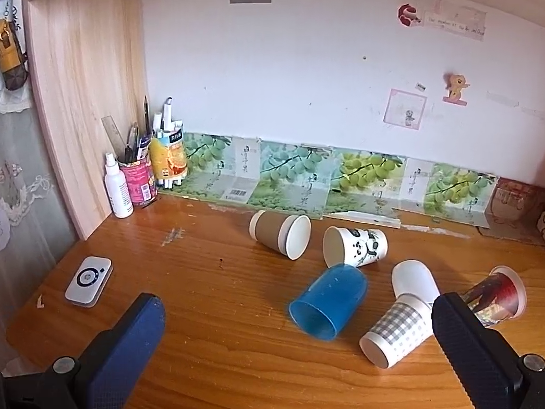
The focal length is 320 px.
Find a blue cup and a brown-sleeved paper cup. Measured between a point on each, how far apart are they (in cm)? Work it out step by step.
Blue cup: at (325, 307), depth ≈ 37.3 cm
Brown-sleeved paper cup: at (281, 232), depth ≈ 48.9 cm
Offset across the image ≈ 9.9 cm
Depth offset = 48.9 - 37.3 = 11.6 cm
Distance = sqrt(offset across the image^2 + depth offset^2) = sqrt(9.9^2 + 11.6^2) = 15.3 cm
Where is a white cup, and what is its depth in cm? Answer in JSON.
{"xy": [412, 277], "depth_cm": 42.4}
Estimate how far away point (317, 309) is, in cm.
36.9
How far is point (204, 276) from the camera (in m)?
0.479
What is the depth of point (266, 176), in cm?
71.1
